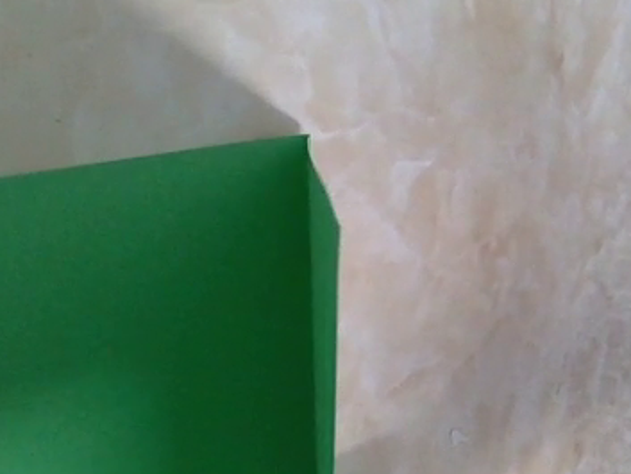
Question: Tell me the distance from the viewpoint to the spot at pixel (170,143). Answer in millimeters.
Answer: 131 millimeters

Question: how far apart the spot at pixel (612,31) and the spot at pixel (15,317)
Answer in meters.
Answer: 0.317 meters

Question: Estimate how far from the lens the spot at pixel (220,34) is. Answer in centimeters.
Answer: 13.9 centimeters

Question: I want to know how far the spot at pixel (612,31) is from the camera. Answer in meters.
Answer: 0.339 meters

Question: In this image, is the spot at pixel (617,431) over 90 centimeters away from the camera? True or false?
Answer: False

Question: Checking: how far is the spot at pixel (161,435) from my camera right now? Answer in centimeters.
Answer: 13.2 centimeters

